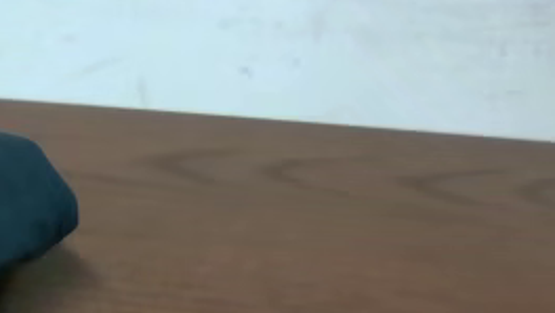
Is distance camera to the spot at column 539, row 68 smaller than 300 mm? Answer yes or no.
no
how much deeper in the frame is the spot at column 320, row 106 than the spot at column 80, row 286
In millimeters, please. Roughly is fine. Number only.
234
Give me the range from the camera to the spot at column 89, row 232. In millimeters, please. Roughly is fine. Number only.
431
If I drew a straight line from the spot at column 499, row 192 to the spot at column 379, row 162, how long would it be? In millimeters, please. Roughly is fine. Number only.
95
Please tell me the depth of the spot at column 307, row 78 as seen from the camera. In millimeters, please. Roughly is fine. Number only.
602
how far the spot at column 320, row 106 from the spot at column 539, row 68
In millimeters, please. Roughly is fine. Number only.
185
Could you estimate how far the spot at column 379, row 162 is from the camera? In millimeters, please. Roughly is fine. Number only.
569
